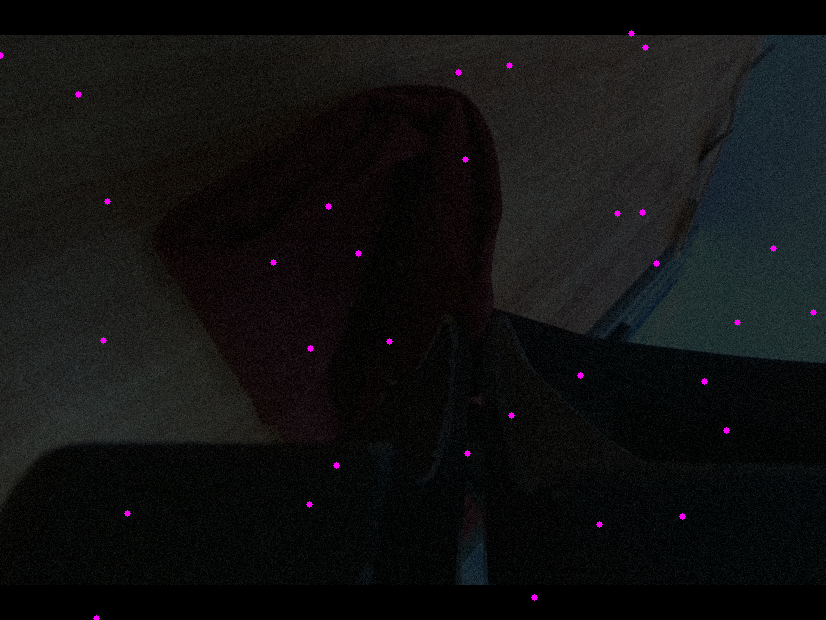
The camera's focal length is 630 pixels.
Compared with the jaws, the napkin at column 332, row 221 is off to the left.
